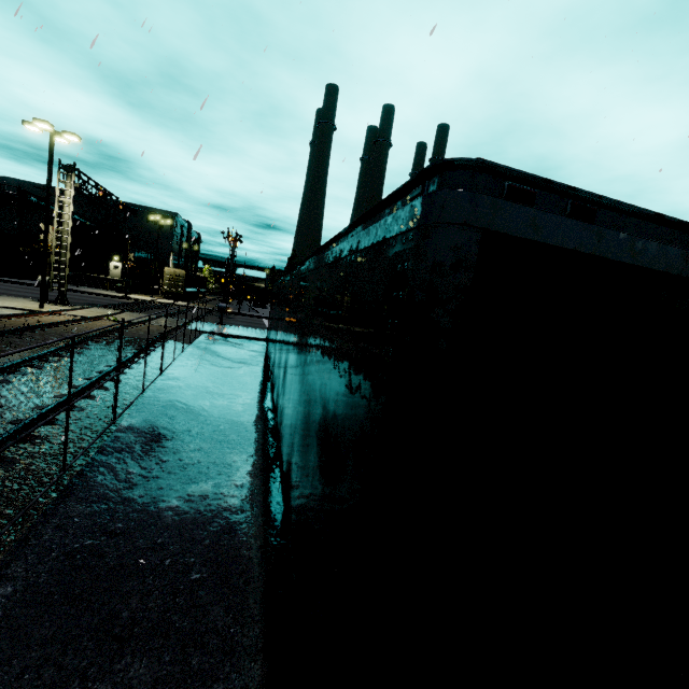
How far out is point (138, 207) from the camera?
6619 centimetres

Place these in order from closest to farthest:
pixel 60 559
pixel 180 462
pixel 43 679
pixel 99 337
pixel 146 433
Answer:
pixel 43 679 → pixel 60 559 → pixel 180 462 → pixel 146 433 → pixel 99 337

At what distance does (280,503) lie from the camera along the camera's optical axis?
5.86m

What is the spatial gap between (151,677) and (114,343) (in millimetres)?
13537

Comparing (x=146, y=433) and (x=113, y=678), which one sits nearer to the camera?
(x=113, y=678)

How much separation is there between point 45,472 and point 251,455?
337cm

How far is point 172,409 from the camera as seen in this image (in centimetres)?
845

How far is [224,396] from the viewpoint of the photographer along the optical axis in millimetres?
11000

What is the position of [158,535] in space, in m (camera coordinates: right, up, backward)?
(-2.53, -2.60, -4.69)

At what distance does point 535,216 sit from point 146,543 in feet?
18.3

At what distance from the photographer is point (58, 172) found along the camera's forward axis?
21141mm

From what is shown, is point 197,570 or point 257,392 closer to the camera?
point 197,570

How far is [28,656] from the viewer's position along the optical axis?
3033mm

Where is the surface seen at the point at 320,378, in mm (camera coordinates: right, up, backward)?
(-199, -278, -2828)

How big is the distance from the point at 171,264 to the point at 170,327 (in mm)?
60745

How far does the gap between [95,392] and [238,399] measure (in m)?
3.79

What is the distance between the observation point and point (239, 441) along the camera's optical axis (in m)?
7.95

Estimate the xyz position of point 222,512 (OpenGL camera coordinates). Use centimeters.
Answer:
(-191, -263, -537)

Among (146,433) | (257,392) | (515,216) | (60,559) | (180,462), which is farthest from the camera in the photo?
(257,392)

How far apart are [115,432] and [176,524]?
3011mm

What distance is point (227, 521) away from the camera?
5195 millimetres

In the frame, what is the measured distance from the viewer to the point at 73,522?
14.8 ft
